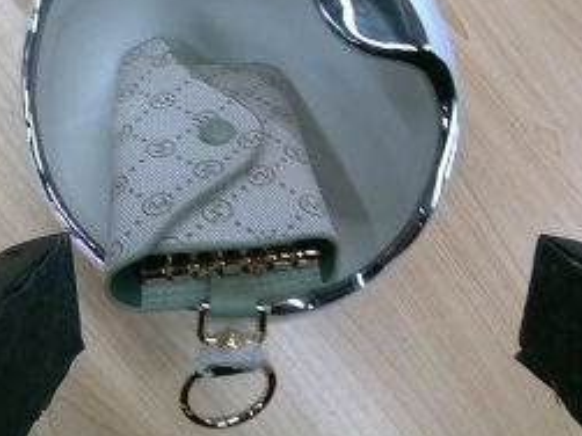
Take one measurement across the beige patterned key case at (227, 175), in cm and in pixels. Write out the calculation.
Actual size: about 5.8 cm
Edges: (114, 175), (314, 175)
Apparent size = 314 - 114 = 200 px
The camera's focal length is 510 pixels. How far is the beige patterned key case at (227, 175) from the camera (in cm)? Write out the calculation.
Depth = focal length * actual size / apparent size = 510 * 5.8 / 200 = 14.8 cm
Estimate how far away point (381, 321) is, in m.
0.240
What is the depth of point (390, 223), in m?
0.148
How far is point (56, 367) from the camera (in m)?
0.083
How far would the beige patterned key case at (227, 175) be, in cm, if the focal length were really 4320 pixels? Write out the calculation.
Depth = focal length * actual size / apparent size = 4320 * 5.8 / 200 = 125.3 cm
